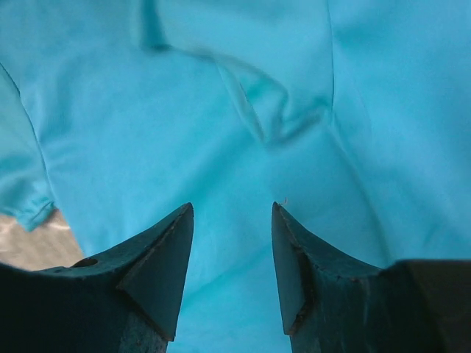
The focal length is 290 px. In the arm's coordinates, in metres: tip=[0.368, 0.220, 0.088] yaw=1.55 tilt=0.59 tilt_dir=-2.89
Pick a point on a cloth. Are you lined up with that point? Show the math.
Cloth: pixel (232, 107)
Where the gripper would land: (251, 171)
Gap right in the picture ≈ -0.013 m
Gap up in the picture ≈ 0.047 m
Picture right, in the arm's axes = (cos(yaw), sin(yaw)) = (cos(1.55), sin(1.55)) = (0.021, 1.000)
Picture up, in the arm's axes = (-sin(yaw), cos(yaw)) = (-1.000, 0.021)
Move = gap right * picture right + gap up * picture up = -0.013 * (0.021, 1.000) + 0.047 * (-1.000, 0.021) = (-0.047, -0.012) m
Target = tip + move = (0.368, 0.220) + (-0.047, -0.012) = (0.321, 0.208) m
Length of the move = sqrt((-0.047)^2 + (-0.012)^2) = 0.049 m
Lined up (within 0.02 m)? 0.049 >= 0.02, so no
